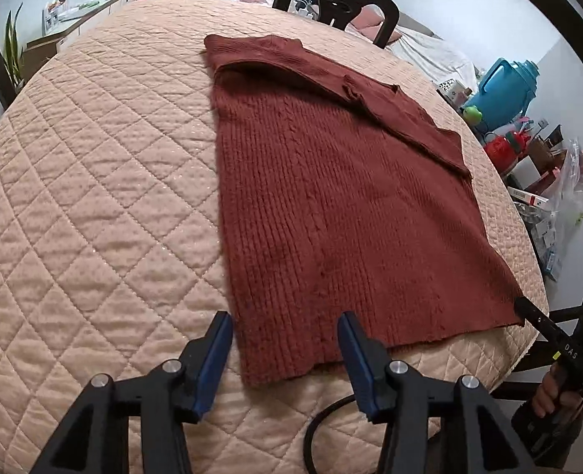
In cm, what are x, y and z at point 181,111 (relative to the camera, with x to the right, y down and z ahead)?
(-8.6, -10.1, 17.2)

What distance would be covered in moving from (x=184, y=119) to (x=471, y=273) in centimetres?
29.3

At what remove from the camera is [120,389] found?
5.9 cm

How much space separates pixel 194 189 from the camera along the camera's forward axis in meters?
0.148

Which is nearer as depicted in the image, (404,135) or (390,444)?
(390,444)

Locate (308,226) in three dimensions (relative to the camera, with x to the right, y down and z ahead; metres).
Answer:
(0.011, -0.006, 0.157)

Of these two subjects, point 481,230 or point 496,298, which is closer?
point 496,298

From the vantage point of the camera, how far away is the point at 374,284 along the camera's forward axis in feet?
0.519

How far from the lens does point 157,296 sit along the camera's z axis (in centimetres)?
11.3

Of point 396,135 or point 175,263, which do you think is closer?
point 175,263

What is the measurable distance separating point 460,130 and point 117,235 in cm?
66.2

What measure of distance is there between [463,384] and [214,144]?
0.635 ft

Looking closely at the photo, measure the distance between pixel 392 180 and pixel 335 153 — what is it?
6.0 cm

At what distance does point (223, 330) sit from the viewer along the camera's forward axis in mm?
98

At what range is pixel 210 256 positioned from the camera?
0.134 m

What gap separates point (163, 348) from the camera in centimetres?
10.3

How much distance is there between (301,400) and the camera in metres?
0.115

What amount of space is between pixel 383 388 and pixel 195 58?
312mm

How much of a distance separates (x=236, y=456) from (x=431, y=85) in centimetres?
86.8

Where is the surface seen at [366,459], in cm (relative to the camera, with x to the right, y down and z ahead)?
(4.8, 13.4, 10.6)

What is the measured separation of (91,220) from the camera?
0.113 metres

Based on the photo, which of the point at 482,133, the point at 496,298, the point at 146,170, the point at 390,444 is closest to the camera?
the point at 390,444

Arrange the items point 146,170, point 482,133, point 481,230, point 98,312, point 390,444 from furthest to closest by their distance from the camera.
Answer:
point 482,133 > point 481,230 > point 146,170 > point 98,312 > point 390,444
